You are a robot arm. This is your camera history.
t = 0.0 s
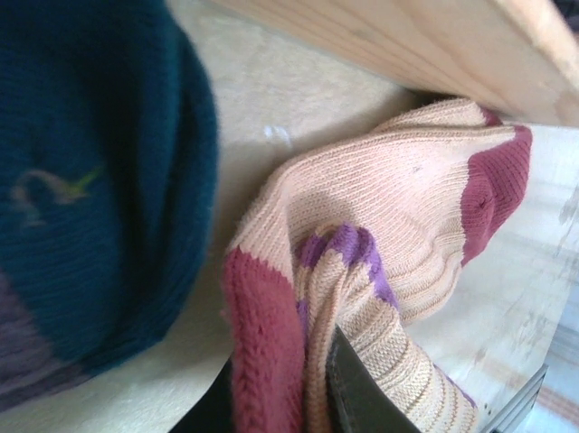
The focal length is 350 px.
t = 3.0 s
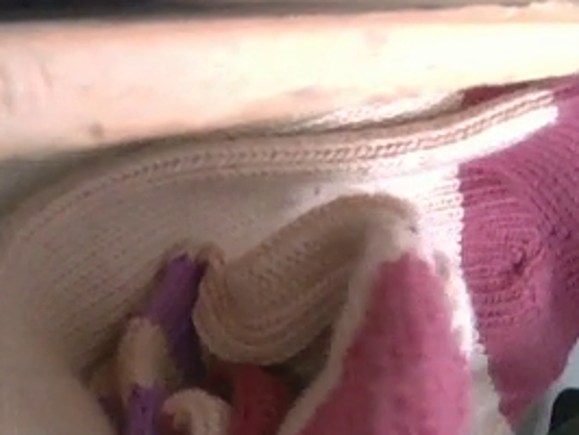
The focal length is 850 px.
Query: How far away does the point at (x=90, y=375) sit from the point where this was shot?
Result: The distance from the camera to the point at (x=90, y=375) comes out to 89 mm.
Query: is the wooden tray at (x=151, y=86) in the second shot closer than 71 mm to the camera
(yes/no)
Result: yes
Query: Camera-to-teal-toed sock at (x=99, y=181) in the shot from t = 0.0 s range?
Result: The teal-toed sock at (x=99, y=181) in the shot from t = 0.0 s lies at roughly 49 mm from the camera.
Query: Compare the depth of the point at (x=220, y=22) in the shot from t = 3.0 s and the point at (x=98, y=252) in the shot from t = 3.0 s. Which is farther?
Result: Comparing how far the point at (x=220, y=22) in the shot from t = 3.0 s and the point at (x=98, y=252) in the shot from t = 3.0 s are from the camera, the farther is the point at (x=98, y=252) in the shot from t = 3.0 s.
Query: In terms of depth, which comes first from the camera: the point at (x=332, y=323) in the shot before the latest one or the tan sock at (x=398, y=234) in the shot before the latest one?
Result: The point at (x=332, y=323) in the shot before the latest one and the tan sock at (x=398, y=234) in the shot before the latest one differ in depth, and the closer of them is the point at (x=332, y=323) in the shot before the latest one.
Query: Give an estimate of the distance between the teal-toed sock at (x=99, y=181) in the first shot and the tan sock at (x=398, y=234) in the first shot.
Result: The teal-toed sock at (x=99, y=181) in the first shot and the tan sock at (x=398, y=234) in the first shot are 94 mm apart.
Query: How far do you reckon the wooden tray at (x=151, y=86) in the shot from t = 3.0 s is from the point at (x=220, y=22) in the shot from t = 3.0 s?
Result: The wooden tray at (x=151, y=86) in the shot from t = 3.0 s and the point at (x=220, y=22) in the shot from t = 3.0 s are 6 mm apart.
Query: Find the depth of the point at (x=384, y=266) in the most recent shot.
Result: Seen from the camera, the point at (x=384, y=266) in the most recent shot lies at a depth of 80 mm.
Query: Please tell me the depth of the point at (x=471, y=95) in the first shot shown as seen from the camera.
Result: The estimated depth of the point at (x=471, y=95) in the first shot shown from the camera is 107 mm.
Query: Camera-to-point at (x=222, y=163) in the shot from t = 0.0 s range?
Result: Looking through the camera, the point at (x=222, y=163) in the shot from t = 0.0 s is about 83 mm away.
